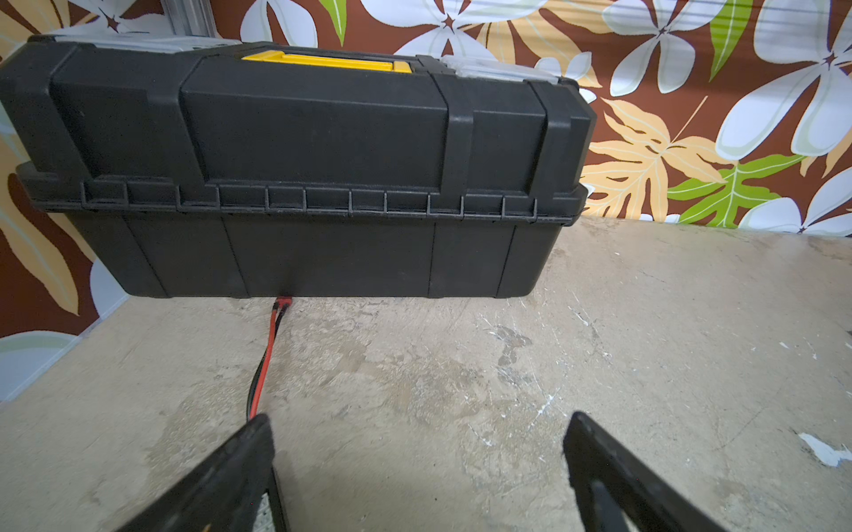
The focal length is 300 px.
Operator: Estimate the gripper-frame move that brings the fingertips to the black toolbox at (x=300, y=161).
Robot: left: 85 millimetres / up: 53 millimetres / forward: 152 millimetres
